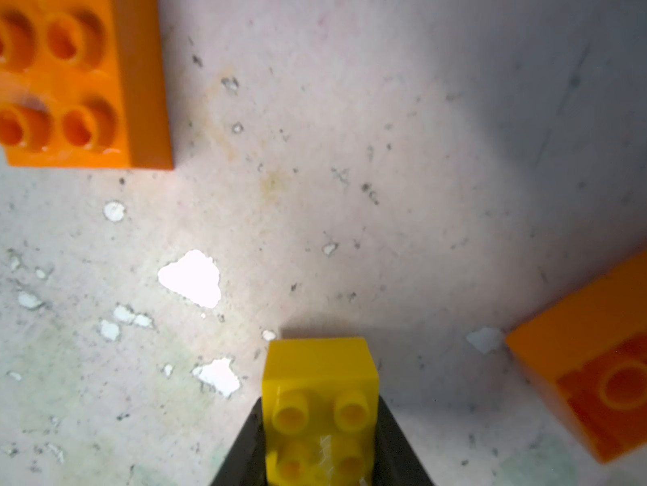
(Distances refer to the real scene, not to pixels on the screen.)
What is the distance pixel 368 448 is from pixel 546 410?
0.229 ft

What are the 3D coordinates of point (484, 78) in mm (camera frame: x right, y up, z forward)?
(45, 43, 79)

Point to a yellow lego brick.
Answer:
(320, 369)

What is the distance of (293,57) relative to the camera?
7.9 centimetres

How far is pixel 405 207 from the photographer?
0.283 ft

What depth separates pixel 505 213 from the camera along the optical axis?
86 millimetres

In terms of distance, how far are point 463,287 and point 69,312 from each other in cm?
13.8

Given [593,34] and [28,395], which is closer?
[593,34]

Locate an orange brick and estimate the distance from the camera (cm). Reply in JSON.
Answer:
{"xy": [60, 84], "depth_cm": 6.5}

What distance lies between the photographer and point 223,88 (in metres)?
0.080

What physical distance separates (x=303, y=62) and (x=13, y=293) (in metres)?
0.125

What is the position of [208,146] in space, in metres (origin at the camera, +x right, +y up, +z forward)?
(-0.035, 0.028, 0.084)

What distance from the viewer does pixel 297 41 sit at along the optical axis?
7.8cm

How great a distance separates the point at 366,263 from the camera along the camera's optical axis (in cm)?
9.0

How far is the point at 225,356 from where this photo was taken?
9.7cm

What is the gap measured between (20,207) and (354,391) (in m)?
0.121

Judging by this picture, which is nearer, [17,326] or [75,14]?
[75,14]

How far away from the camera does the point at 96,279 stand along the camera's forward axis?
0.302 feet
